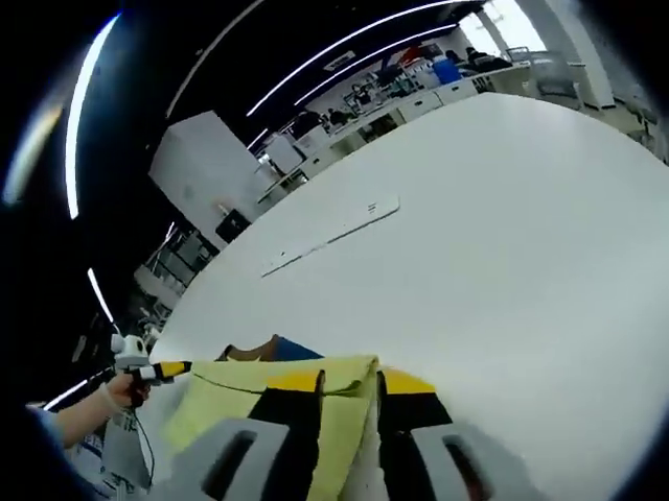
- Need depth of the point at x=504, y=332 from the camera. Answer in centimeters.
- 10.8cm.
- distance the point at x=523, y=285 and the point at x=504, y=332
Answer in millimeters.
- 38mm.
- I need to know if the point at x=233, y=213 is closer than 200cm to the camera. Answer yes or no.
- No.
